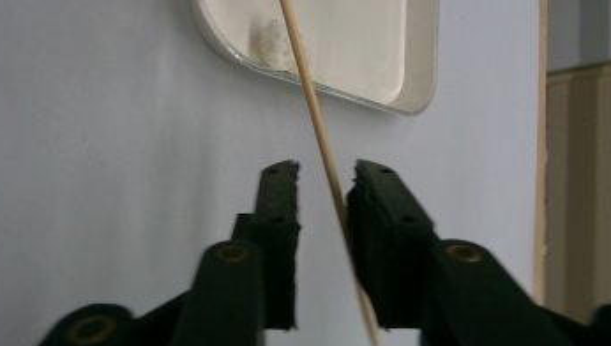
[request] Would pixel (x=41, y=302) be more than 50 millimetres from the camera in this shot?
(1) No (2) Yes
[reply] (2) Yes
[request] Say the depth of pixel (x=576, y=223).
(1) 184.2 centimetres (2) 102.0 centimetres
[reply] (2) 102.0 centimetres
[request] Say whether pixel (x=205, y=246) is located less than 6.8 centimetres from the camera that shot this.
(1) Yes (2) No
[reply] (2) No
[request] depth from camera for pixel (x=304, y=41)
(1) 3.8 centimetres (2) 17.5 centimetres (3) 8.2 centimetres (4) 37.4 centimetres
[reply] (2) 17.5 centimetres
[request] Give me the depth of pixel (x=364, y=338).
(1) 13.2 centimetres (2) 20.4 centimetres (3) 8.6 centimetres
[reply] (2) 20.4 centimetres
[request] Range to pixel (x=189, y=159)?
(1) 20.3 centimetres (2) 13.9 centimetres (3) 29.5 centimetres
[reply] (2) 13.9 centimetres
